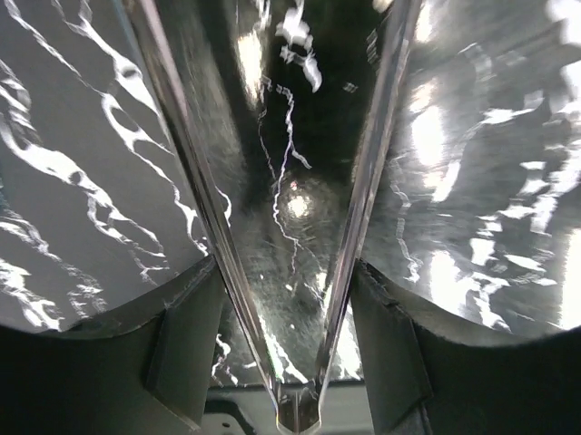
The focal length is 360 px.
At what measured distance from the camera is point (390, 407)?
90mm

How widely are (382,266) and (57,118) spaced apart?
0.160 m

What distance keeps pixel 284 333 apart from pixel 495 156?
141 mm

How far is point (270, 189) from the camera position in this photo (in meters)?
0.155

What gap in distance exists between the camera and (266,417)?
0.837 feet

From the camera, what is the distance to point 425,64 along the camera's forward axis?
0.121 m

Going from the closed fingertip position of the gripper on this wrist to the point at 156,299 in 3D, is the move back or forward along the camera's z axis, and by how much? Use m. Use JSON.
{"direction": "back", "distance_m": 0.055}

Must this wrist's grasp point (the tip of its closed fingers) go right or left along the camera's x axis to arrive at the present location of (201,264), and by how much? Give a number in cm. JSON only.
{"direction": "left", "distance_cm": 3.1}

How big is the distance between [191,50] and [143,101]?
0.030 m

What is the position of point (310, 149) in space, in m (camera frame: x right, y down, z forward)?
(0.007, -0.029, 0.143)

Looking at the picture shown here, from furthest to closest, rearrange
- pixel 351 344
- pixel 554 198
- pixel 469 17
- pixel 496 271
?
pixel 351 344, pixel 496 271, pixel 554 198, pixel 469 17

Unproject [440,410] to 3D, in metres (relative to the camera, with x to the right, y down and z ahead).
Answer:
(0.027, 0.035, 0.064)

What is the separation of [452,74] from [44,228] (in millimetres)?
205

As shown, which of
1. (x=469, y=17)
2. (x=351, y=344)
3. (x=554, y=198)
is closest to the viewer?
(x=469, y=17)

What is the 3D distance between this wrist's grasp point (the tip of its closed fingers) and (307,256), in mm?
25

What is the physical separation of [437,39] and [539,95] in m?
0.041

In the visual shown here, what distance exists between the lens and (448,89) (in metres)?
0.124

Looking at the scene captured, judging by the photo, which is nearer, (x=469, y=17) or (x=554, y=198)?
(x=469, y=17)

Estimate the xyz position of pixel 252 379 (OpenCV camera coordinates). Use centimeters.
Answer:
(-2.6, 10.5, 23.4)

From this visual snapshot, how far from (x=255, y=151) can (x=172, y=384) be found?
0.305ft

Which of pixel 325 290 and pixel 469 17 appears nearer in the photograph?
pixel 469 17

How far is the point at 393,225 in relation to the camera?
0.157 m

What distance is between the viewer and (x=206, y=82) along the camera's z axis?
134mm

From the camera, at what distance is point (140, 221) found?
174mm

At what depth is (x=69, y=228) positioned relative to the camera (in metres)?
0.184

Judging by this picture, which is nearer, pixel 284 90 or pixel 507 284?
pixel 284 90

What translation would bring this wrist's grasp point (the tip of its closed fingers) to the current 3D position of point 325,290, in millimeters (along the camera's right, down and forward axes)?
(19, 17, 33)
